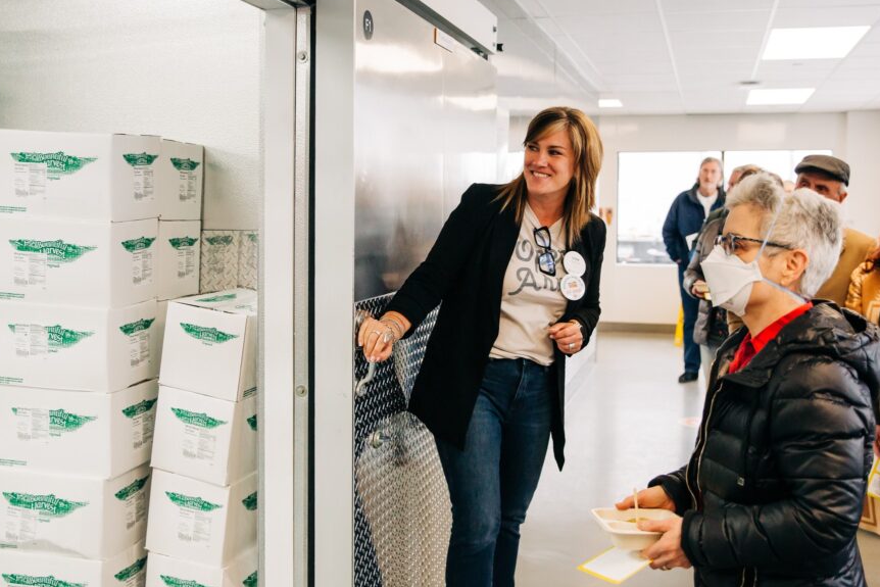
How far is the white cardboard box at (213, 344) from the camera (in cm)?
224.2
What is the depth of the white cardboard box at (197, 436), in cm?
224.8
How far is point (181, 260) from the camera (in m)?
2.516
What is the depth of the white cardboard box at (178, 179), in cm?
249.6
